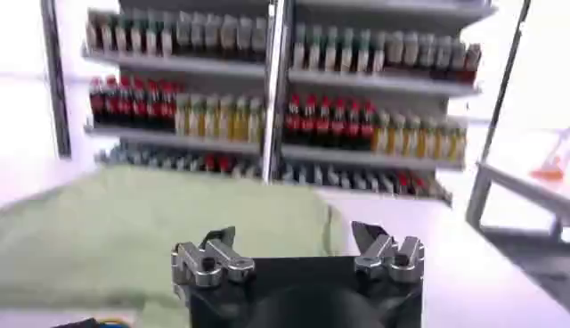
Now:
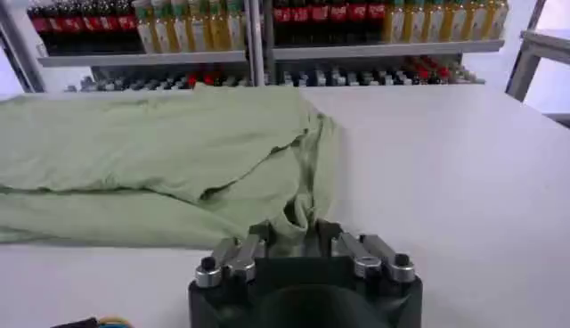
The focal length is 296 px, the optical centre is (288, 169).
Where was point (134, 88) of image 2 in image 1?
[158, 162]
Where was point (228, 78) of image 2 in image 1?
[238, 164]
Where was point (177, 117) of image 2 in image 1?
[223, 195]
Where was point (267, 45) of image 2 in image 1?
[277, 143]
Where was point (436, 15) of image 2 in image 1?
[413, 138]
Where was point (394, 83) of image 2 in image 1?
[379, 187]
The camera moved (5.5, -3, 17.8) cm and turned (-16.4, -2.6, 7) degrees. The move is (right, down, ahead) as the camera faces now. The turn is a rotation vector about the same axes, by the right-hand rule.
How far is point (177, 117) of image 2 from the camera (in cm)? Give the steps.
Match in image 1: (223, 195)
Lens distortion: small
Without the rotation = (223, 195) rotated by (16.4, 2.6, -7) degrees = (235, 117)
Shift in x = 235 - 177 = 58 px
Pixels from centre = 235 - 288 = -53 px
Depth = (focal length * move right - pixels from centre * move ahead) / shift = (296 * 5.5 - (-53) * 17.8) / 58 = (1628 - (-943.4)) / 58 = 2571.4 / 58 = 44.3 cm
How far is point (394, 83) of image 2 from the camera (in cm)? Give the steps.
Match in image 1: (379, 187)
Lens distortion: small
Without the rotation = (379, 187) rotated by (16.4, 2.6, -7) degrees = (393, 88)
Shift in y = 88 - 83 = 5 px, too small to triangulate
Estimated depth ~ 126.3 cm
